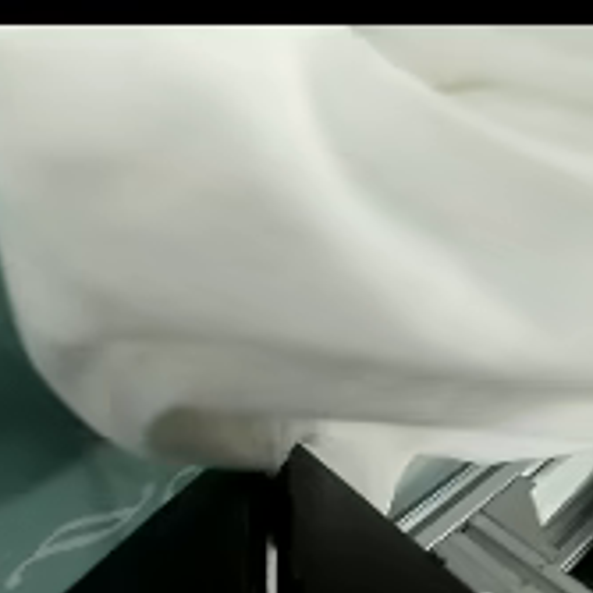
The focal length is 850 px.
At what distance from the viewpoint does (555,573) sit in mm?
271

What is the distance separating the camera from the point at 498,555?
0.890 ft

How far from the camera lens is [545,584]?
26.6 centimetres

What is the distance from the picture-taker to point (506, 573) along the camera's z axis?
0.876 ft

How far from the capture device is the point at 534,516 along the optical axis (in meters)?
0.287
